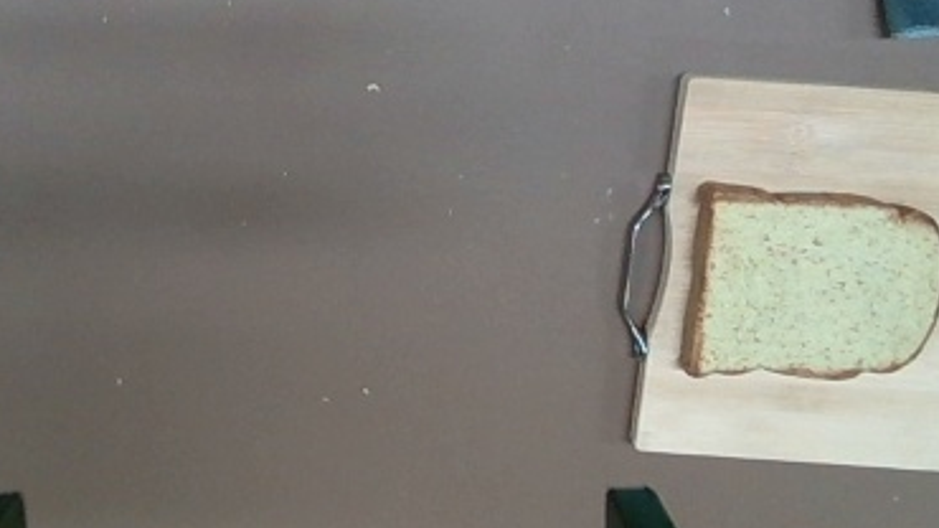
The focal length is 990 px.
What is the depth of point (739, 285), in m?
0.586
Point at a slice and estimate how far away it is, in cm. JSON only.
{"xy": [815, 283], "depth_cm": 58.3}
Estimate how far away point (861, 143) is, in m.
0.563
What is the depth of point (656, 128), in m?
0.572
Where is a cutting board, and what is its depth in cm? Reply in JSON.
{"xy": [904, 145], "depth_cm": 56.2}
